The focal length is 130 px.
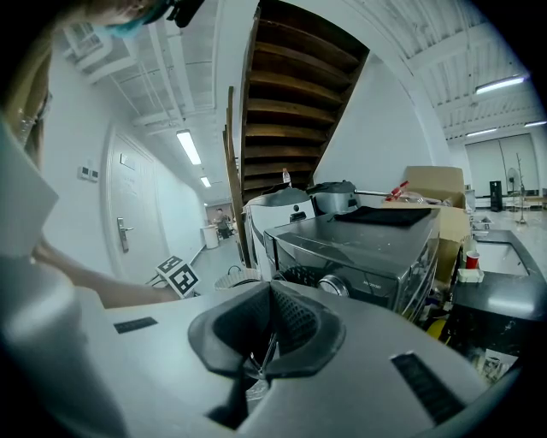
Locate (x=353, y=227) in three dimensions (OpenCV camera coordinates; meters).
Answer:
(0.261, 0.031, 0.374)

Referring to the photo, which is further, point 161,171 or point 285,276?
point 161,171

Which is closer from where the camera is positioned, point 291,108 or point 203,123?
point 291,108

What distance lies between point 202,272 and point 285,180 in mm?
2205

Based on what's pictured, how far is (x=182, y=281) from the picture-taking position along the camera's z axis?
0.751ft

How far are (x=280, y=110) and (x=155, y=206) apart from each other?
2.135 metres

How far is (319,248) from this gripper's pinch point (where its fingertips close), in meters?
0.195

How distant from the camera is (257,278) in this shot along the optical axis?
1146mm

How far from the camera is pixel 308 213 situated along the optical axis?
3.378 ft

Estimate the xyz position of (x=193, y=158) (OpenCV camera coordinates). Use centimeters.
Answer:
(-157.5, -118.2, 223.9)

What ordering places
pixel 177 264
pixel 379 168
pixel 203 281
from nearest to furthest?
pixel 177 264
pixel 379 168
pixel 203 281

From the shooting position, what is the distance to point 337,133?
1.437 m

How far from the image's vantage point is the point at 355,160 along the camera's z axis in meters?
1.344

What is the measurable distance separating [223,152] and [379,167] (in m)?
3.112

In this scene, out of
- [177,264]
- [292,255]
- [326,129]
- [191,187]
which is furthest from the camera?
[191,187]

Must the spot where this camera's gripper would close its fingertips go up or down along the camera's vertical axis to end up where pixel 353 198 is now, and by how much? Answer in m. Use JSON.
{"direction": "up", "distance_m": 0.263}

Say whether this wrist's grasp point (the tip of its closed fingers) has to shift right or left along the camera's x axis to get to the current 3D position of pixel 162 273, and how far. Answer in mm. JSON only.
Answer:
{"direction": "left", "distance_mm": 221}

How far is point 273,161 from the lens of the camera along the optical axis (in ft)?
5.734

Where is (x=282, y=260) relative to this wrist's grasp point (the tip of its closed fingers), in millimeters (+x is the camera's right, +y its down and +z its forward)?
(42, 90, 312)

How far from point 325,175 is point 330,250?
188.6 centimetres

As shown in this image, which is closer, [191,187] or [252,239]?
[252,239]

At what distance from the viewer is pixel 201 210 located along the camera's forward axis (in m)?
4.007

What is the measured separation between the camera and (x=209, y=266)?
2409 mm

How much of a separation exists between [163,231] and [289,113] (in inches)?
94.03

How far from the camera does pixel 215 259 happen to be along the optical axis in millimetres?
2747

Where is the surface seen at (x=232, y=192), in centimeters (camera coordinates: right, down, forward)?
(-58.4, -36.7, 186.9)

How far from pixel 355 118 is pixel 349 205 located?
3.466 feet
